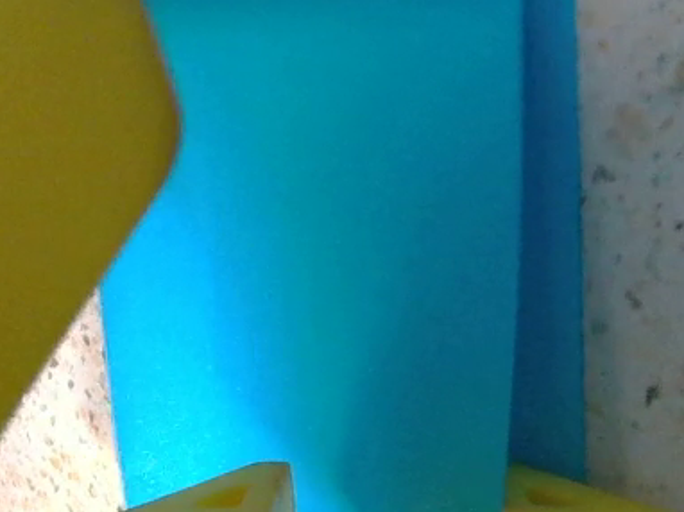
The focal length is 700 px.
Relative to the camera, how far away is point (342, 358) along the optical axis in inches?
4.17

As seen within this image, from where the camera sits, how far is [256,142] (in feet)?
0.351

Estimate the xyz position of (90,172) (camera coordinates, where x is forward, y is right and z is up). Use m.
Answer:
(0.039, -0.014, 0.005)

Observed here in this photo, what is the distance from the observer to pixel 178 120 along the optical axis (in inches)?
1.75

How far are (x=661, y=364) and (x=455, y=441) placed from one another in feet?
0.101

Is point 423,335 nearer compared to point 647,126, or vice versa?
point 647,126

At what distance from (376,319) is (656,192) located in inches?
1.66

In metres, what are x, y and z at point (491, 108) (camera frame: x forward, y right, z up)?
(0.080, 0.017, 0.017)

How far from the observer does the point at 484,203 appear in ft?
0.274

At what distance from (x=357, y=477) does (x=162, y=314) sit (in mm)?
50

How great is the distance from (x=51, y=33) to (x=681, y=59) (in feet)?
0.192

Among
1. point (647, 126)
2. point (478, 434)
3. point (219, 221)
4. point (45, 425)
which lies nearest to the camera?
point (647, 126)

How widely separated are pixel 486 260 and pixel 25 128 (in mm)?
61

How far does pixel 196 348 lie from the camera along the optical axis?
0.427ft

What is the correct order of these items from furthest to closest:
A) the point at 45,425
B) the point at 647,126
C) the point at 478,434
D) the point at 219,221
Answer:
the point at 45,425
the point at 219,221
the point at 478,434
the point at 647,126

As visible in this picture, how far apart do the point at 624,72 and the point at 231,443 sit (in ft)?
0.307

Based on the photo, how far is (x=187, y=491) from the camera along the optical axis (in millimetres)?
83

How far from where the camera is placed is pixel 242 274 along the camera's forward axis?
0.382ft

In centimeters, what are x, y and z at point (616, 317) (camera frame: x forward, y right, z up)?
(7.8, 3.1, -0.7)

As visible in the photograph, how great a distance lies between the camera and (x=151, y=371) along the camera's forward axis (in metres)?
0.143

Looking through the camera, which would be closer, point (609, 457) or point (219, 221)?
point (609, 457)

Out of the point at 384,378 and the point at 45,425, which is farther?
the point at 45,425

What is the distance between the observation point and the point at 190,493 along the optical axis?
0.083m
